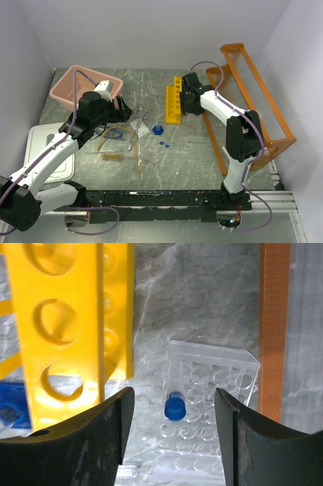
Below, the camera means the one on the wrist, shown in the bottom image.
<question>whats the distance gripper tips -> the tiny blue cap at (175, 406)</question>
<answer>1.9 cm</answer>
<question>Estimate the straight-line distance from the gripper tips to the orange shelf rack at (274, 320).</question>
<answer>10.0 cm</answer>
